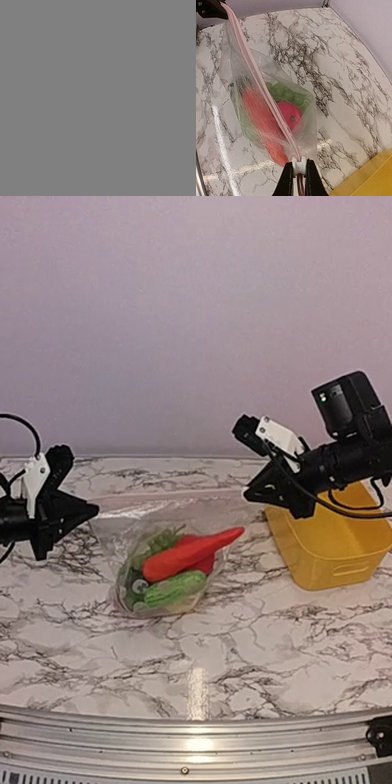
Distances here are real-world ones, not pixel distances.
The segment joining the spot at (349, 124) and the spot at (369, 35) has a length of 16.5 inches.
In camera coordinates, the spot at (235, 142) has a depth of 13.2 inches.
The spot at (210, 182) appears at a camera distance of 11.0 inches.
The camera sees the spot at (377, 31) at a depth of 18.7 inches.
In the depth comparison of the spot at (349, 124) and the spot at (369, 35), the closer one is the spot at (349, 124).
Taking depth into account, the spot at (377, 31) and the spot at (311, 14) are 12.7 inches apart.
